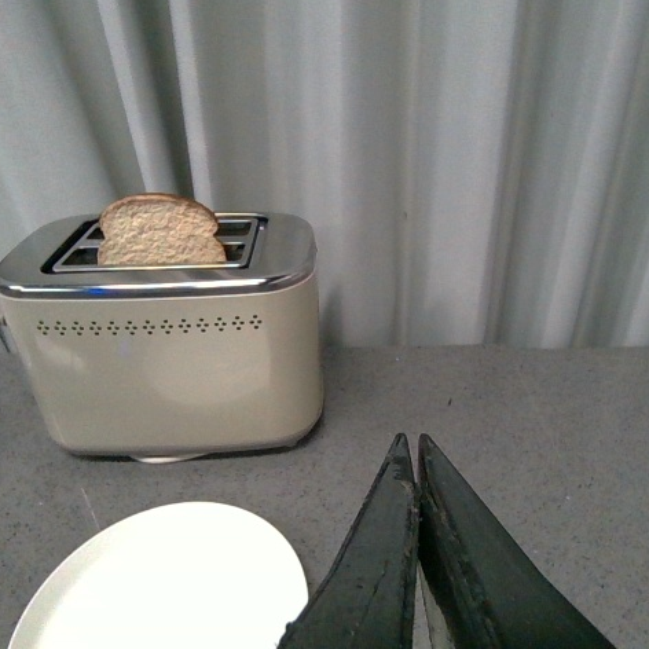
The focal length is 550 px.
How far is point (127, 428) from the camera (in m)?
0.47
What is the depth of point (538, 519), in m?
0.44
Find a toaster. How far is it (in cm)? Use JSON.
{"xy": [154, 363], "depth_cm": 43.3}
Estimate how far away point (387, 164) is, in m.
0.59
